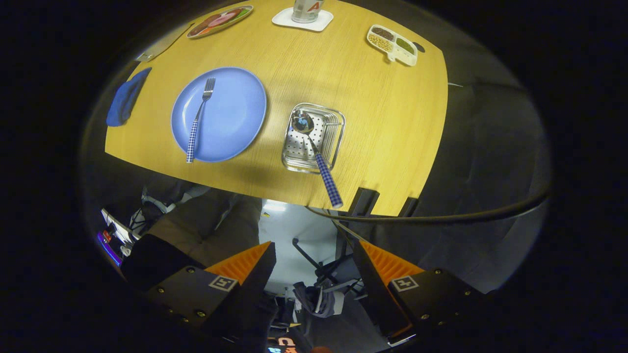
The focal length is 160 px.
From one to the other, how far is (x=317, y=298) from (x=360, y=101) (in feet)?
3.449

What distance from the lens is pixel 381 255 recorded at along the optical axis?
10.8 centimetres

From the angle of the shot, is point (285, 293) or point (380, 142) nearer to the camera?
point (380, 142)

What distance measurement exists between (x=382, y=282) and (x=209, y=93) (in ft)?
1.287

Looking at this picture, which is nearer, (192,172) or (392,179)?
(192,172)

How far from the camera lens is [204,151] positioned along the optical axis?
0.252m

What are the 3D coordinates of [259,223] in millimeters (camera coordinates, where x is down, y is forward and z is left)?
(384, 1221, 477)

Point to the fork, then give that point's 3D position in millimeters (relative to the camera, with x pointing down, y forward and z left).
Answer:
[192, 140], at (-88, 218, 228)

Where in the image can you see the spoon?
(316, 157)

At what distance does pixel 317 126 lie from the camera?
29.1cm

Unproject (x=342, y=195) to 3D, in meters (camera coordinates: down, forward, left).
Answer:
(0.034, 0.365, -0.057)

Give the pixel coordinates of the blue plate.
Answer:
[230, 117]

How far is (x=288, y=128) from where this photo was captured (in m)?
0.263

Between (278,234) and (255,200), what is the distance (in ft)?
2.007

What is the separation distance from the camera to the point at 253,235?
21.31 inches

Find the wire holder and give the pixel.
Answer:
[314, 137]

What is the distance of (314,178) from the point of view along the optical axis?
13.25 inches

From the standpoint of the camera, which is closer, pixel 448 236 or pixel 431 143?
pixel 431 143

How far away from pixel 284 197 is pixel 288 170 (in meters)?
0.067

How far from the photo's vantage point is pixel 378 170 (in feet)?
1.169

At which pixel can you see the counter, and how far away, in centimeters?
(382, 122), 31.1 centimeters

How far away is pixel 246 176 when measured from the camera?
304 millimetres
